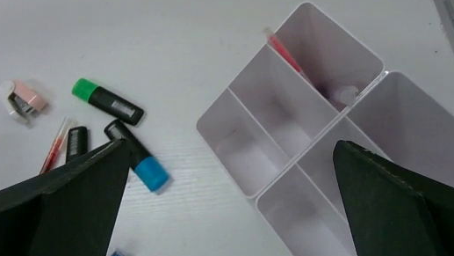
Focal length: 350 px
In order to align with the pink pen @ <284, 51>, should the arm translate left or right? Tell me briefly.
Going by the photo, right.
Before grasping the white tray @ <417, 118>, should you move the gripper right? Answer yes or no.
yes
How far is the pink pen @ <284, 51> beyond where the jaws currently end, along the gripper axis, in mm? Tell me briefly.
153 mm from the fingertips.
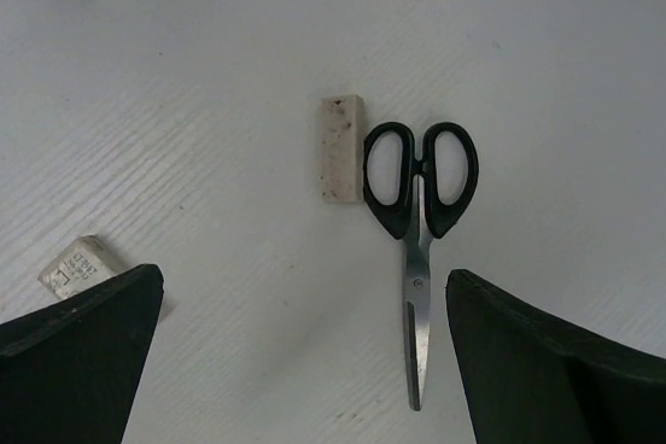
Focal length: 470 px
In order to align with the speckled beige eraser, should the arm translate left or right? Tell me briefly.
Going by the photo, right.
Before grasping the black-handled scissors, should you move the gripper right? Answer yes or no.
yes
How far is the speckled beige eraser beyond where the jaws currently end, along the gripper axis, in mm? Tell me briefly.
97 mm from the fingertips.
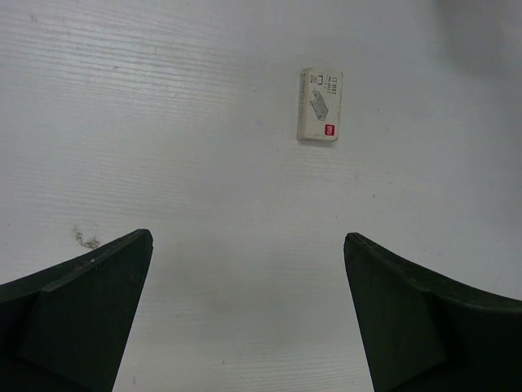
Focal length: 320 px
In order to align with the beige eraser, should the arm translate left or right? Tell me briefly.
Going by the photo, right.
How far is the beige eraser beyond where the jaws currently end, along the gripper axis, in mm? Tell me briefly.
126 mm from the fingertips.
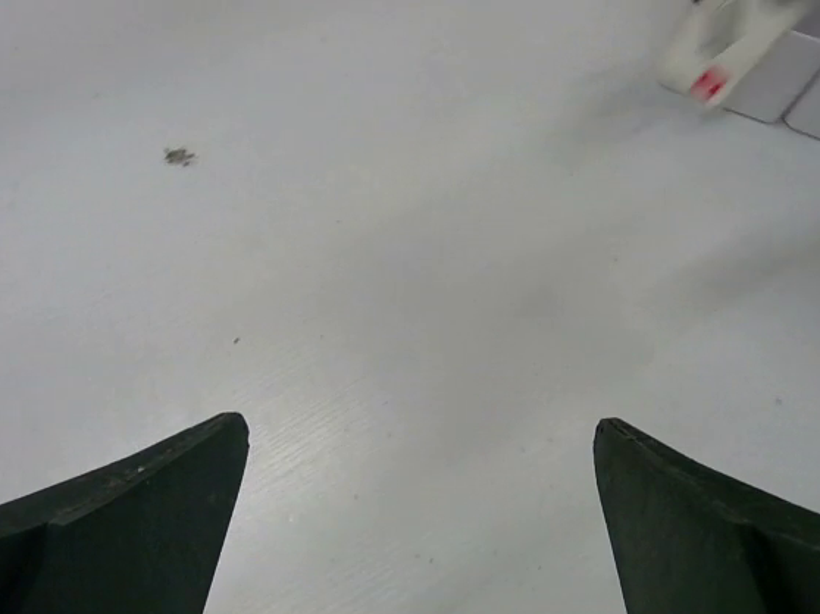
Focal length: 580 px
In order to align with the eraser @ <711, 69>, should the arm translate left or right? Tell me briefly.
Going by the photo, right.
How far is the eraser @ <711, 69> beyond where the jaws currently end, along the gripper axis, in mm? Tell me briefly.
314 mm from the fingertips.
